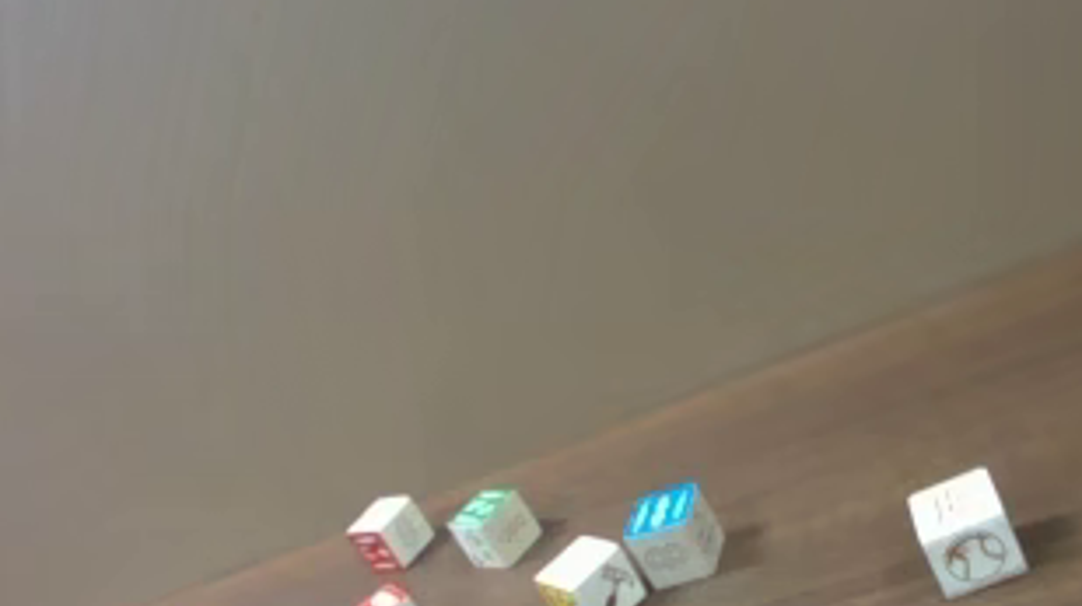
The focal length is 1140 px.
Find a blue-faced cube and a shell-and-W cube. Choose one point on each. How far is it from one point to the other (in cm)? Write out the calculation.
Blue-faced cube: pixel (674, 534), depth ≈ 47.4 cm
Shell-and-W cube: pixel (593, 590), depth ≈ 47.3 cm
Difference in the image plane ≈ 4.1 cm
Depth difference = 47.4 − 47.3 = 0.1 cm
Straight-line distance = √(difference in the image plane² + depth difference²) = √(4.1² + 0.1²) = 4.1 cm
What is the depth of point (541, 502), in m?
0.626
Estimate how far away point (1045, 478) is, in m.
0.433
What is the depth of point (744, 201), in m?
0.607
